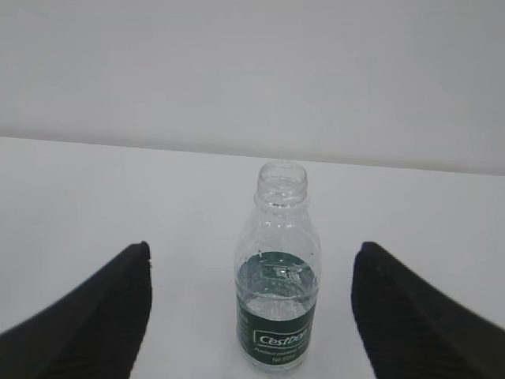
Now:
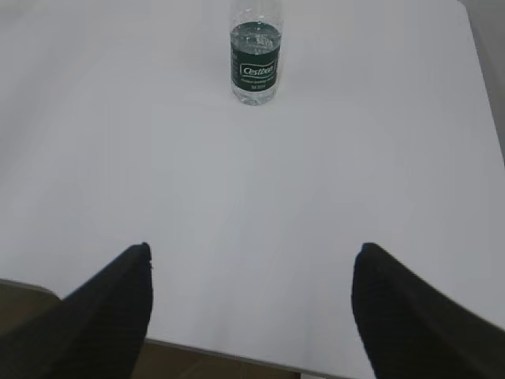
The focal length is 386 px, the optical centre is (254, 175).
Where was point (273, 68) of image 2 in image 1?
[307, 331]
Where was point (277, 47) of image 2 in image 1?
[312, 306]
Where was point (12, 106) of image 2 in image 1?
out of view
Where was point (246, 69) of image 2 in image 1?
[264, 338]
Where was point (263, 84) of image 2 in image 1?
[292, 354]
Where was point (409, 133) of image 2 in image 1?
out of view
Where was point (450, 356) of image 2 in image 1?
on the gripper
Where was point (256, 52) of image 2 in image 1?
[279, 317]
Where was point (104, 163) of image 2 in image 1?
out of view
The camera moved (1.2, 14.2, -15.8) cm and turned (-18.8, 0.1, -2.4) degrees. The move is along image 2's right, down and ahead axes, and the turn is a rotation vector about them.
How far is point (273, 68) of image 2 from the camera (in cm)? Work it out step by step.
Same point in image 1: (307, 331)
Lens distortion: small
Without the rotation = (307, 331) rotated by (18.8, -0.1, 2.4) degrees = (299, 199)
Shift in y = 199 − 68 = 131 px
Pixels from centre = 199 − 175 = 24 px
Depth = (focal length × move down − pixels from centre × move ahead) / shift = (386 × 14.2 − 24 × (-15.8)) / 131 = (5481.2 − (-379.2)) / 131 = 5860.4 / 131 = 44.7 cm
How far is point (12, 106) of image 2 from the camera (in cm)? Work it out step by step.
Same point in image 1: out of view, so can't triangulate
Depth by eye ≈ 48.2 cm
